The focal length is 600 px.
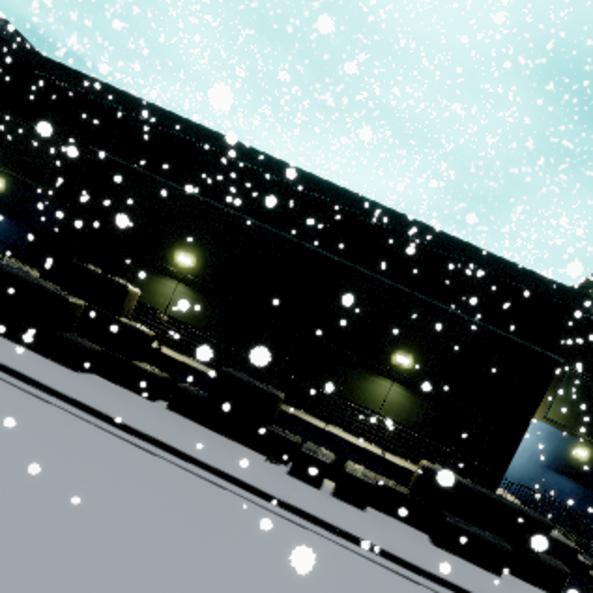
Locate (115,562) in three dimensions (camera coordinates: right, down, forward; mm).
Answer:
(-2335, 3438, 7254)

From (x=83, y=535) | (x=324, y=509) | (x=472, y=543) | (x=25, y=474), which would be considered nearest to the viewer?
(x=83, y=535)

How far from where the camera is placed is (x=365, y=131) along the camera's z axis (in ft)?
23.2

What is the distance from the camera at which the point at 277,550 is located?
10.2 metres

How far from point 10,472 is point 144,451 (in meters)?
4.43

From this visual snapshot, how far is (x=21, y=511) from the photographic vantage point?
7603mm

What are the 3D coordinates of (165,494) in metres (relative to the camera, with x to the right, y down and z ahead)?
(-2.43, 3.74, 10.71)

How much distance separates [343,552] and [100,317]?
1035 cm

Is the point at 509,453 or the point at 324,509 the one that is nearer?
the point at 324,509

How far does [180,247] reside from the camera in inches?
825

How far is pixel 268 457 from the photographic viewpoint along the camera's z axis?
16.9m

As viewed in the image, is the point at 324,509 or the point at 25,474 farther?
the point at 324,509

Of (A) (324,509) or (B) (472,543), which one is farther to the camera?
(B) (472,543)

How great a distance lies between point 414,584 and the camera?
1177 cm

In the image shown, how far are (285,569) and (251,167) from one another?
22.3 m

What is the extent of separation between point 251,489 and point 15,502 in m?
6.12

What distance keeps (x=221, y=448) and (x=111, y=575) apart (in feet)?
28.4

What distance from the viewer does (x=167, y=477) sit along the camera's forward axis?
38.6 feet

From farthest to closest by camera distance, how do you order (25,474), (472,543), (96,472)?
(472,543), (96,472), (25,474)

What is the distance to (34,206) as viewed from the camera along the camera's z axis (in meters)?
30.9

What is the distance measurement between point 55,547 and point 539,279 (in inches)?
944

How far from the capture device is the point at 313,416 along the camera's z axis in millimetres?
18008

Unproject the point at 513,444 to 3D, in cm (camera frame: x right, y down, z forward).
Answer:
(696, 480, 1841)
